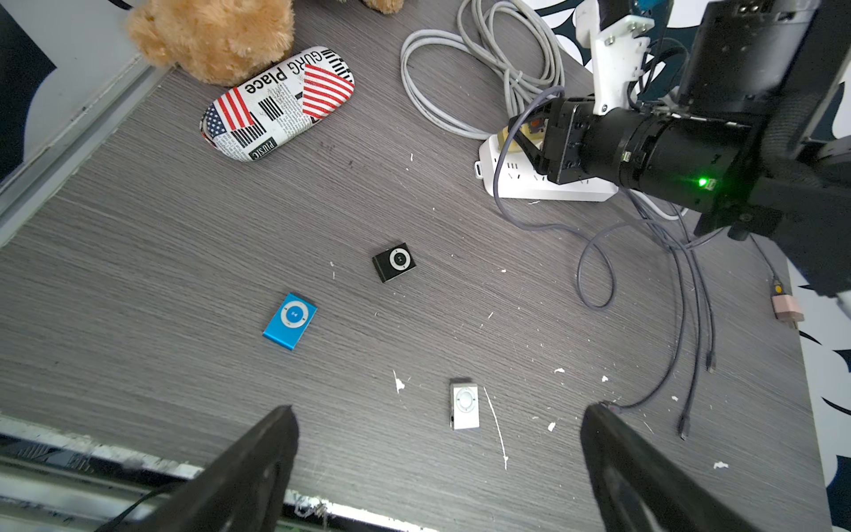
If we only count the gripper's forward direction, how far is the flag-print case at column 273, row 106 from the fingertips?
25.3cm
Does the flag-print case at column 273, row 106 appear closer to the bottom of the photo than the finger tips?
no
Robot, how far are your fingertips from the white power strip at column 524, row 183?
34.0cm
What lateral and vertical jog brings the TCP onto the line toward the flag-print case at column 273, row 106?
15.4cm left, then 8.0cm up
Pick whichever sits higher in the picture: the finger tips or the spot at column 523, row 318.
the spot at column 523, row 318
